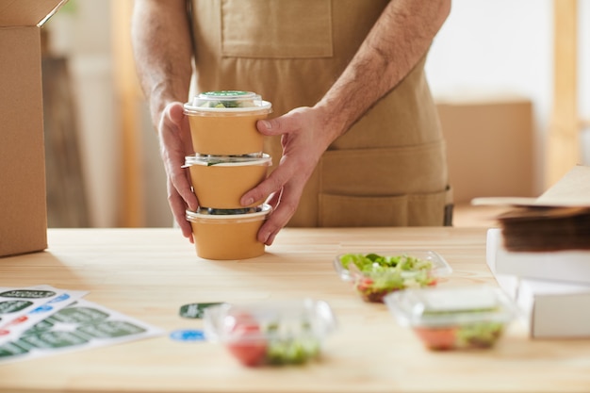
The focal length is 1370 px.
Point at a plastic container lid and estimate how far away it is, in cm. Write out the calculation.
Location: (450, 306)
Opposite edges: (387, 306), (515, 305)
Span in the image = √((515 − 387)² + (306 − 305)²) = 128 px
Physical span ≈ 13.1 cm
Depth = focal length × physical span / span in the image = 1370 × 13.1 / 128 = 140.2 cm
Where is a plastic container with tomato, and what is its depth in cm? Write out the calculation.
Location: (270, 330)
Opposite edges: (204, 331), (335, 328)
Span in the image = √((335 − 204)² + (331 − 328)²) = 131 px
Physical span ≈ 13.1 cm
Depth = focal length × physical span / span in the image = 1370 × 13.1 / 131 = 137.0 cm
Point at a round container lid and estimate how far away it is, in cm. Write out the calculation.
Location: (227, 160)
Opposite edges: (185, 160), (270, 159)
Span in the image = √((270 − 185)² + (160 − 159)²) = 85 px
Physical span ≈ 11.1 cm
Depth = focal length × physical span / span in the image = 1370 × 11.1 / 85 = 178.9 cm
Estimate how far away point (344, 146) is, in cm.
218.2
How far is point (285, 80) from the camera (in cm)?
218.0
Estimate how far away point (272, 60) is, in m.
2.188
